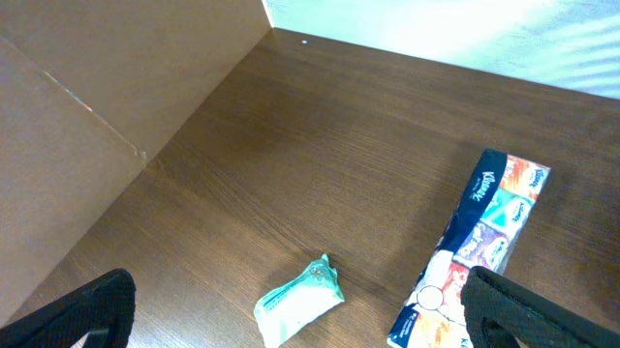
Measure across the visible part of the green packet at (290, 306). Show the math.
Real size: about 11.2 cm
Opposite edges: (260, 328), (336, 275)
Size in the image = sqrt((336 - 260)^2 + (328 - 275)^2) = 93 px
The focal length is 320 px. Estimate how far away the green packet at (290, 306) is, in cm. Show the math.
Distance from the camera = focal length * real size / size in the image = 320 * 11.2 / 93 = 38.5 cm
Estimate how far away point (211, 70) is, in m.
0.648
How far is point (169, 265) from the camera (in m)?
0.485
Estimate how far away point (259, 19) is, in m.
0.701
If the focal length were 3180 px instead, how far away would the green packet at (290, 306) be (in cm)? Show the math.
Distance from the camera = focal length * real size / size in the image = 3180 * 11.2 / 93 = 383.0 cm
